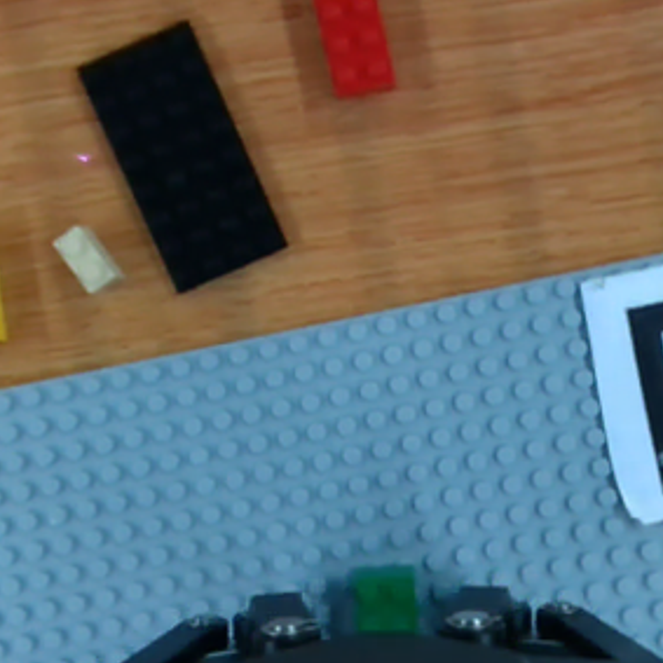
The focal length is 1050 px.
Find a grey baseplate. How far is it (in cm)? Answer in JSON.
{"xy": [329, 462], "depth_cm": 27.9}
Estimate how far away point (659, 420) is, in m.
0.277
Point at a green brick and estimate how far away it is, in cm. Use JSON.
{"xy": [383, 598], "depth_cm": 27.1}
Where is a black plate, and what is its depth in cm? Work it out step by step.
Location: (183, 153)
Edge pixels: (131, 43), (233, 269)
Span in the image = √((233 − 131)² + (269 − 43)²) = 248 px
Real span ≈ 6.4 cm
Distance = focal length × real span / span in the image = 1050 × 6.4 / 248 = 27.1 cm
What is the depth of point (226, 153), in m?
0.275
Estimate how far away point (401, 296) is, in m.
0.280
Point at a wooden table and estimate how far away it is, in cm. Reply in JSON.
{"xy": [612, 111], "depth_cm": 27.7}
